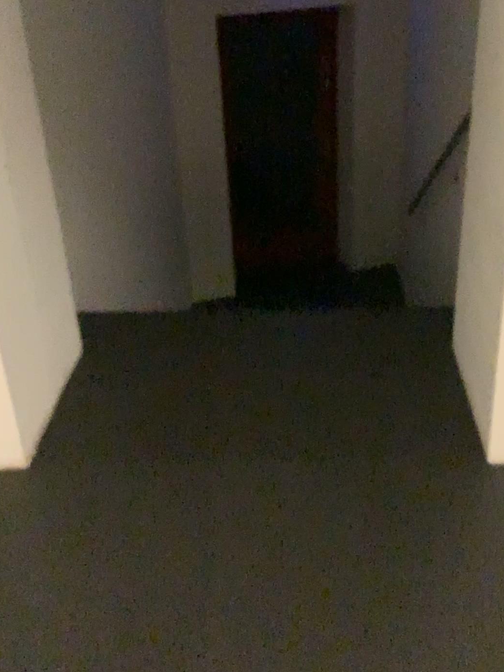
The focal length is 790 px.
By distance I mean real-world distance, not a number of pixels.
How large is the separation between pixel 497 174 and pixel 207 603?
1.22 m

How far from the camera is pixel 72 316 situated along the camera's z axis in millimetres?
2826

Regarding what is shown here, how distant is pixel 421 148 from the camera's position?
481 cm

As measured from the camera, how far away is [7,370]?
2030 millimetres

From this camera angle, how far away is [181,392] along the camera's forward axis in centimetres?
243

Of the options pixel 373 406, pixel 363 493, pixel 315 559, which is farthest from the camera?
pixel 373 406

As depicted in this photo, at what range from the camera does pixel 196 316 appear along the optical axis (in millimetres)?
2895

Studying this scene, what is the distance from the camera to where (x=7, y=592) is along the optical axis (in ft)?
5.91

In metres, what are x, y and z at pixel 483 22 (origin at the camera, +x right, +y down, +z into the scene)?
(0.59, -0.80, 1.94)

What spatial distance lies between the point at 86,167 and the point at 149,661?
86.5 inches

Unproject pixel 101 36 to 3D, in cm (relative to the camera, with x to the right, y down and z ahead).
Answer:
(-71, -141, 365)

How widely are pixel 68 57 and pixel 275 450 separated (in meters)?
1.87

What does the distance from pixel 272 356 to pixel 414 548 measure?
0.92m

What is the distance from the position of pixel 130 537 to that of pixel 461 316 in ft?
3.76

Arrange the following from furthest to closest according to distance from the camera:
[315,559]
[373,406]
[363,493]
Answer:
[373,406]
[363,493]
[315,559]

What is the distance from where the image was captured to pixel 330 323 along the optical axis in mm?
2753

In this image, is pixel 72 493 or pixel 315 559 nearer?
pixel 315 559

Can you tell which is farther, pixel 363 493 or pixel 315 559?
pixel 363 493

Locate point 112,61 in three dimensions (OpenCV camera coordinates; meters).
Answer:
(-0.70, -1.37, 3.89)

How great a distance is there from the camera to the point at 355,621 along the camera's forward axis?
1.67 m

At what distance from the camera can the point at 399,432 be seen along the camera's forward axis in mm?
2197

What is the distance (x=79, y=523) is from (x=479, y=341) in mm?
1161
